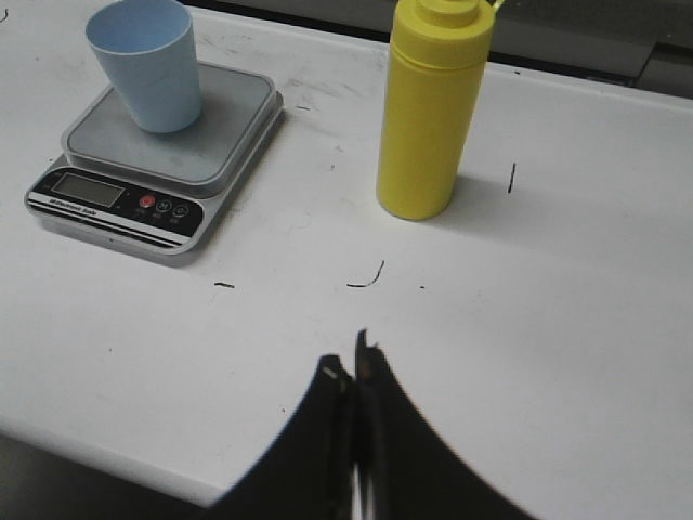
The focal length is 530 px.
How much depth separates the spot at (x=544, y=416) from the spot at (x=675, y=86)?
199mm
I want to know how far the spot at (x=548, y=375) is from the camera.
360mm
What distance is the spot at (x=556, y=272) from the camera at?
411mm
